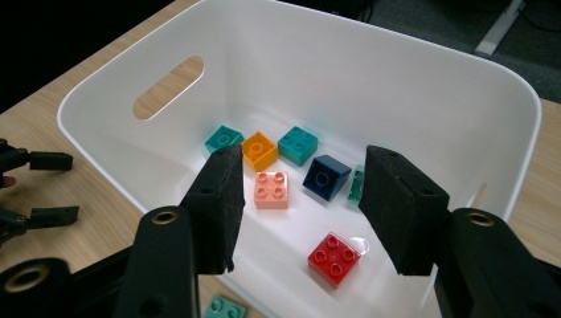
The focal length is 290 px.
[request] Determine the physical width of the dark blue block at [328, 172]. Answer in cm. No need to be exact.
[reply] 4cm
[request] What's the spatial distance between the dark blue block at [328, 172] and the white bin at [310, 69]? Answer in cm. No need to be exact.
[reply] 10cm
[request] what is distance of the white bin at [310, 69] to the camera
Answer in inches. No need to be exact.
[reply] 10in
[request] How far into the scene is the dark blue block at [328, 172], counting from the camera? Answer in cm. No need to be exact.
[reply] 27cm
